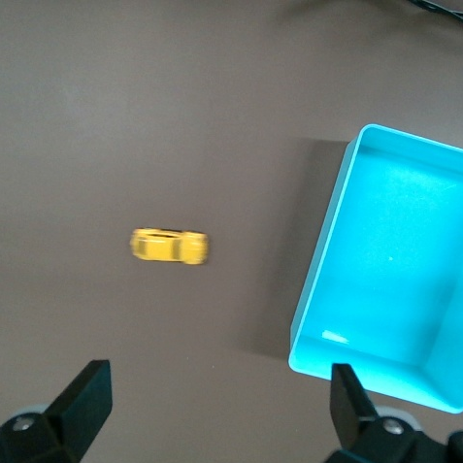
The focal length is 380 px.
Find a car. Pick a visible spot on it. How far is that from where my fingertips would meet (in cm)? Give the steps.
Where the fingertips would meet: pixel (224, 371), depth ~ 16.4 cm
Car: pixel (170, 246), depth ~ 54.2 cm
Forward = object depth - fingertip depth = 54.2 - 16.4 = 37.8 cm
Right of the fingertips ~ -10.2 cm
Down from the fingertips ~ -4.3 cm
Distance = sqrt(forward**2 + right**2 + down**2) = sqrt(37.8**2 + (-10.2)**2 + (-4.3)**2) = 39.4 cm
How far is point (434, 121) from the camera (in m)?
0.529
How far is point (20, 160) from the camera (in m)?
0.553
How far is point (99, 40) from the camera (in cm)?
52.5
